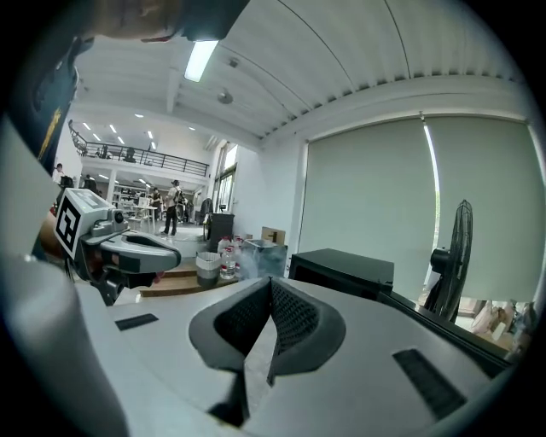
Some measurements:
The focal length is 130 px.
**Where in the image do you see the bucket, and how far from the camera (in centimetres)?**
[206, 267], 158 cm

